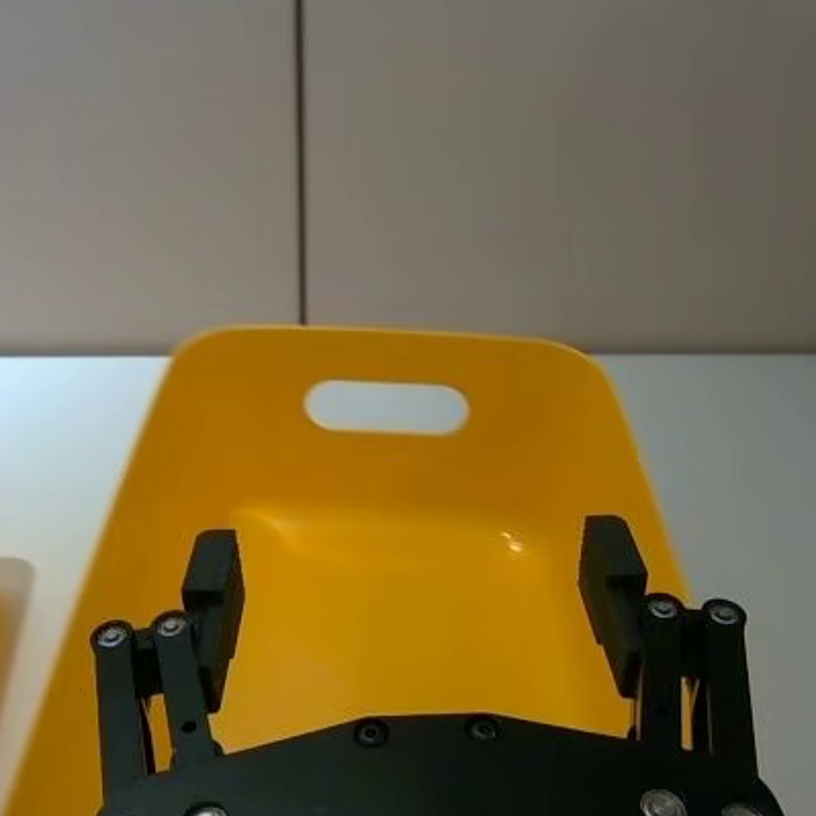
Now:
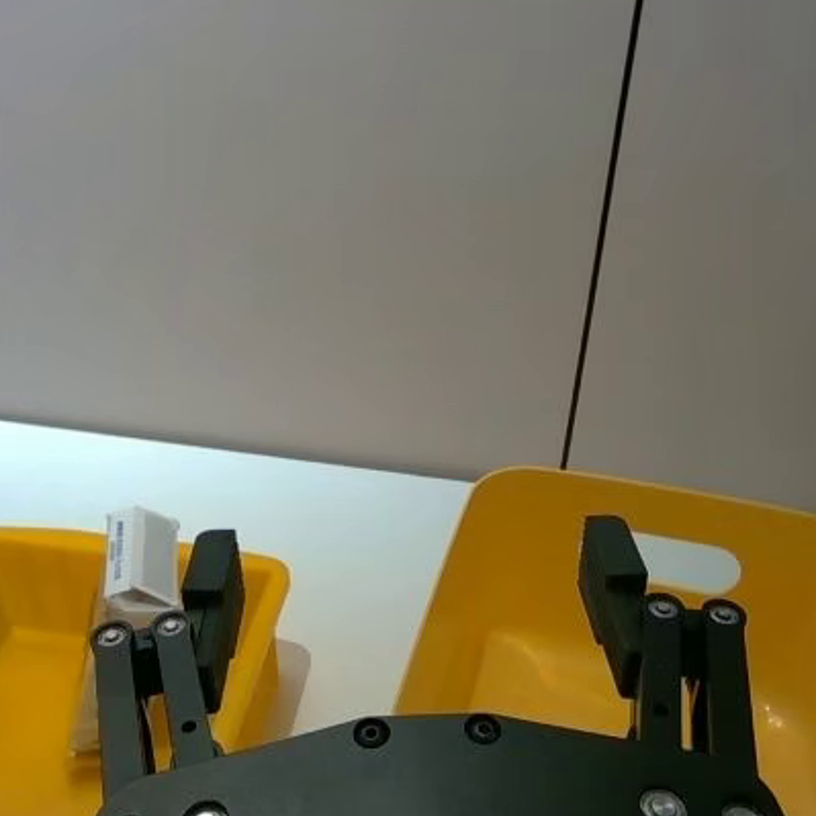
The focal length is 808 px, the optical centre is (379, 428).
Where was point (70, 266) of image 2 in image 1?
out of view
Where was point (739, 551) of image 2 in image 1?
[465, 388]
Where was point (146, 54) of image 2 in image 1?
out of view
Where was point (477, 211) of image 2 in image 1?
[154, 40]
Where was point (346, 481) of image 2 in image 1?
[67, 370]
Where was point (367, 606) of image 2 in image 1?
[97, 503]
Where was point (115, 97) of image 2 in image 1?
out of view
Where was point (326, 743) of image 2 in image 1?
on the gripper
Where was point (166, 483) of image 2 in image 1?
out of view
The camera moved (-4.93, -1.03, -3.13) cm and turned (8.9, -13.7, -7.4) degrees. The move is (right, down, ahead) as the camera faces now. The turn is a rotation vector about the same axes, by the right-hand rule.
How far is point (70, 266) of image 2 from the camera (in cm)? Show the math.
Same point in image 1: out of view, so can't triangulate
Depth ~ 56.5 cm
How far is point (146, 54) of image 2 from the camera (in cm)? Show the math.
Same point in image 1: out of view, so can't triangulate
Depth ~ 47.4 cm
